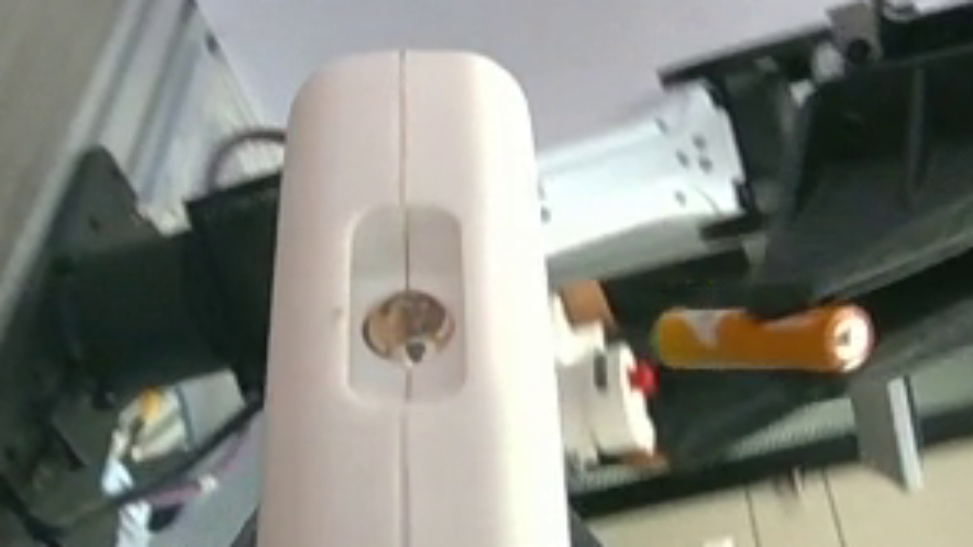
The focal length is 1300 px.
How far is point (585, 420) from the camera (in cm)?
106.3
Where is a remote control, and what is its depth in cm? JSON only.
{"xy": [410, 499], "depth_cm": 7.2}
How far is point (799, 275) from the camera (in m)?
0.209
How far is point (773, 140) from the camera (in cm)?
61.6
